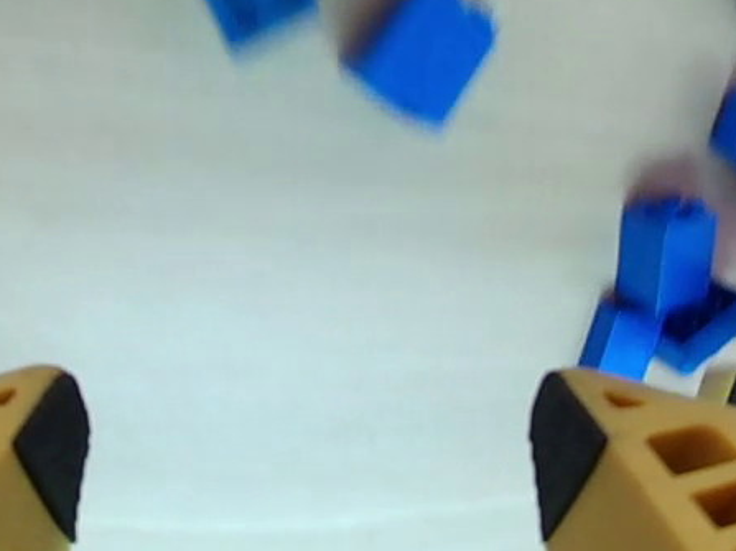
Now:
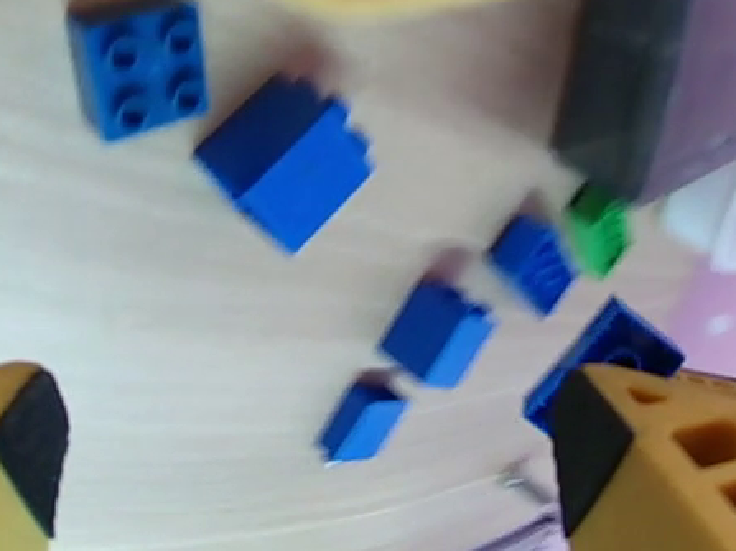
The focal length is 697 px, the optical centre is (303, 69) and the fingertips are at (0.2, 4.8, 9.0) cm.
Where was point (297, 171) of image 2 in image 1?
[417, 44]
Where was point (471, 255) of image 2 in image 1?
[692, 143]
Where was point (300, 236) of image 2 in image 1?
[441, 109]
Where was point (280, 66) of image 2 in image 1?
out of view
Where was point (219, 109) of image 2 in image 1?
[349, 16]
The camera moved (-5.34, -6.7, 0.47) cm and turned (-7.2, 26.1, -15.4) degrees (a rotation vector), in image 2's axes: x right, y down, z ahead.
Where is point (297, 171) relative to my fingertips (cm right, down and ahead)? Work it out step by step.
Match in image 1: (417, 44)
Lens distortion: small
Without the rotation = (417, 44) rotated by (7.2, -26.1, 15.4) degrees = (111, -59)
Disparity in y = -59 - 171 = -230 px
Pixels from centre = -59 - 69 = -128 px
Depth = (focal length * move down - pixels from centre * move ahead) / disparity = (697 * (-6.7) - (-128) * 0.47) / (-230) = (-4669.9 - (-60.16)) / (-230) = -4609.74 / (-230) = 20.0 cm
Right of the camera = (x - centre x) * depth / focal length = (297 - 303) * 20.0 / 697 = -0.2 cm
Down from the camera = (y - centre y) * depth / focal length = (171 - 69) * 20.0 / 697 = 2.9 cm
Offset = (right, down, depth) - fingertips = (-0.2, 2.9, 20.0) - (0.2, 4.8, 9.0) = (-0.4, -1.9, 11.0) cm
Would closing now pinch that exact spot? no
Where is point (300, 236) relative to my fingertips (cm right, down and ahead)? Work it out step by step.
Match in image 1: (441, 109)
Lens distortion: small
Without the rotation = (441, 109) rotated by (7.2, -26.1, 15.4) degrees = (117, 13)
Disparity in y = 13 - 236 = -223 px
Pixels from centre = 13 - 69 = -56 px
Depth = (focal length * move down - pixels from centre * move ahead) / disparity = (697 * (-6.7) - (-56) * 0.47) / (-223) = (-4669.9 - (-26.32)) / (-223) = -4643.58 / (-223) = 20.8 cm
Right of the camera = (x - centre x) * depth / focal length = (300 - 303) * 20.8 / 697 = -0.1 cm
Down from the camera = (y - centre y) * depth / focal length = (236 - 69) * 20.8 / 697 = 5.0 cm
Offset = (right, down, depth) - fingertips = (-0.1, 5.0, 20.8) - (0.2, 4.8, 9.0) = (-0.3, 0.2, 11.8) cm
Would closing now pinch that exact spot? no
